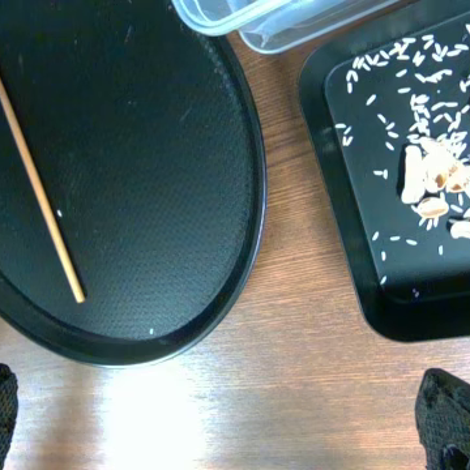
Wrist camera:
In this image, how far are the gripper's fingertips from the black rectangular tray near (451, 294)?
About 0.244 metres
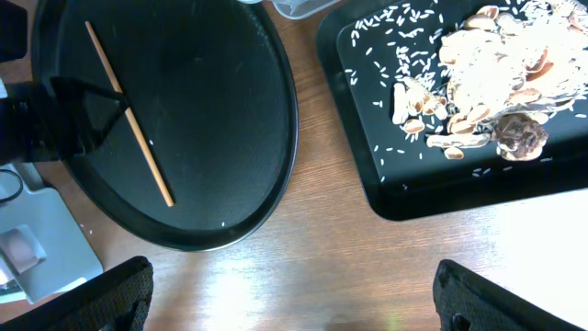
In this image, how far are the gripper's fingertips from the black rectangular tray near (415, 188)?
About 0.231 metres
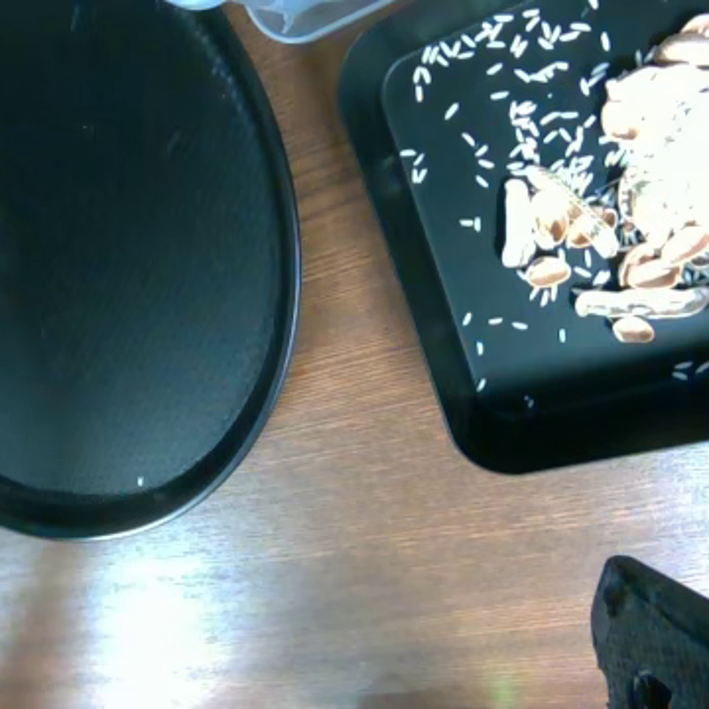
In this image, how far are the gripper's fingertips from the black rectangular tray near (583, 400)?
About 0.233 metres
